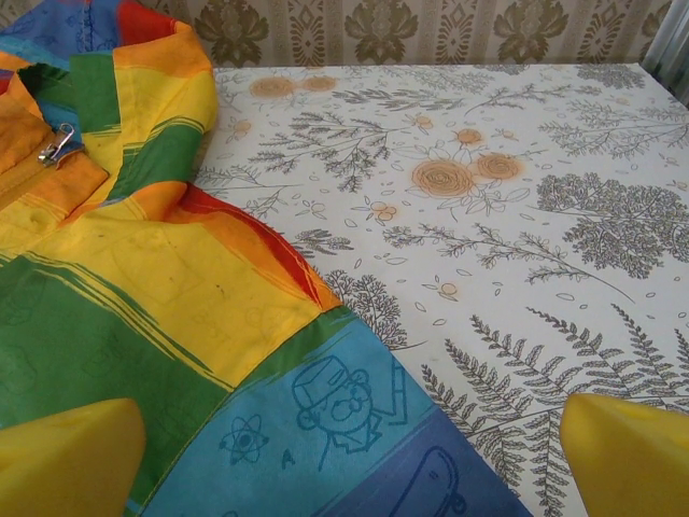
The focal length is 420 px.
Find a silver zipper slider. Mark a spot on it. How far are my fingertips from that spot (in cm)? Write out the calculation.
Where the fingertips would meet: pixel (353, 418), depth ≈ 9.3 cm
Silver zipper slider: pixel (48, 156), depth ≈ 25.0 cm
Ahead = object depth − fingertip depth = 25.0 − 9.3 = 15.7 cm
Right of the fingertips ≈ -18.1 cm
Down from the fingertips ≈ -9.7 cm
Distance = √(ahead² + right² + down²) = √(15.7² + (-18.1)² + (-9.7)²) = 25.8 cm
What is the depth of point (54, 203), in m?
0.244
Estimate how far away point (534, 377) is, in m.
0.184
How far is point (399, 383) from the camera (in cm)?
17.7
